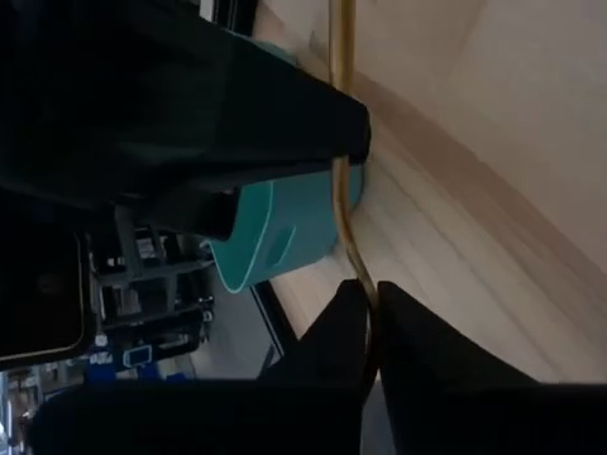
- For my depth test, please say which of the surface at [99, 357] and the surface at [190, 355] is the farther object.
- Comparing the surface at [99, 357] with the surface at [190, 355], the object at greater depth is the surface at [190, 355].
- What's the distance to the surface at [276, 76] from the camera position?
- The camera's distance to the surface at [276, 76] comes out to 9.9 centimetres.
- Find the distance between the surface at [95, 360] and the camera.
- From the viewpoint of this photo, the surface at [95, 360] is 379.3 centimetres away.
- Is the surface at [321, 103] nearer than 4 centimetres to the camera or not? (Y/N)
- N
